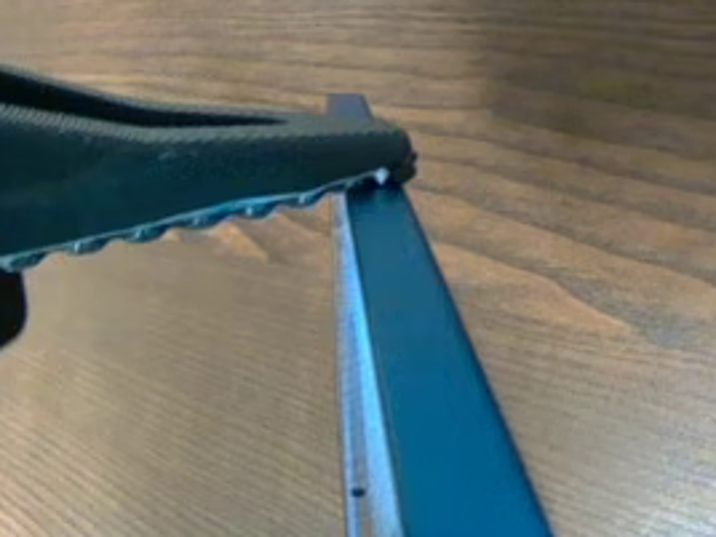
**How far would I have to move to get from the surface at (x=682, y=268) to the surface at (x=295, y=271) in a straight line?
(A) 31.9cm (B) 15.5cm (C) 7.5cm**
B

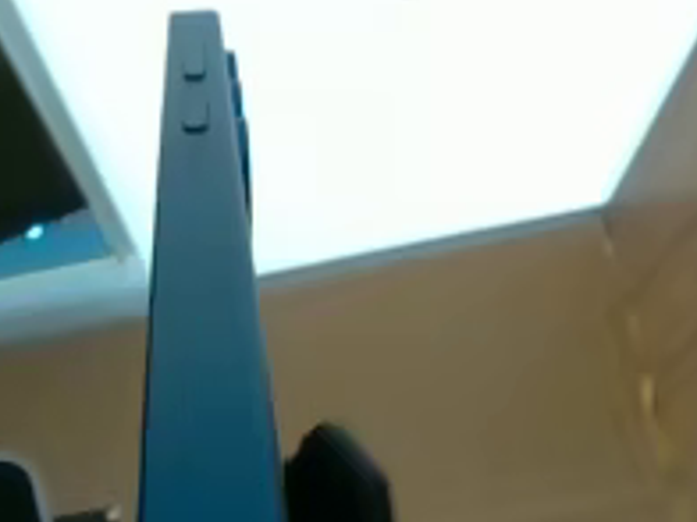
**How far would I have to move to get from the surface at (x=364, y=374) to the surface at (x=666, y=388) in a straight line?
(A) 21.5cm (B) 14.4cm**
A

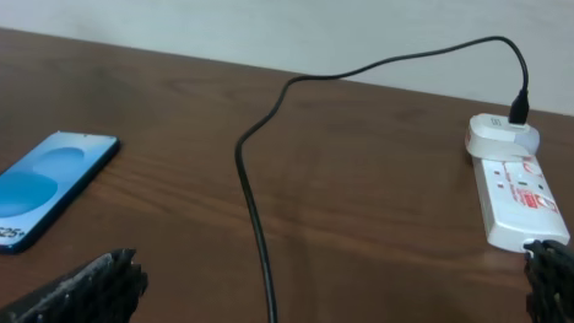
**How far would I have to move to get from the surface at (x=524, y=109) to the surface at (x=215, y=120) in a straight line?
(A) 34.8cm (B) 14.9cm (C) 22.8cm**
A

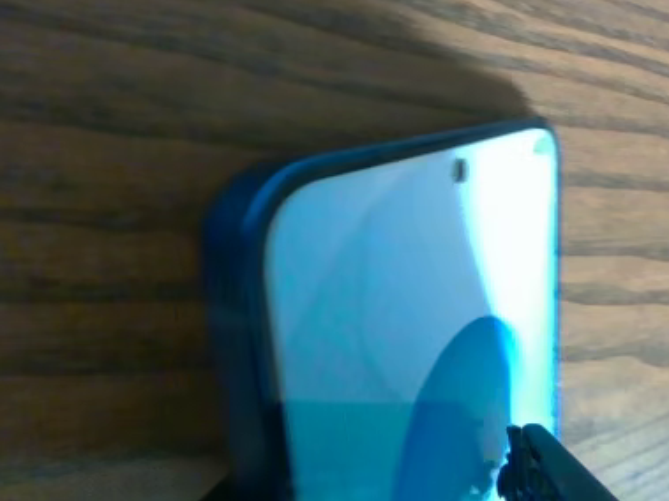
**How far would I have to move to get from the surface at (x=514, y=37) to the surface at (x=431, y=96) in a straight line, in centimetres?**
2.1cm

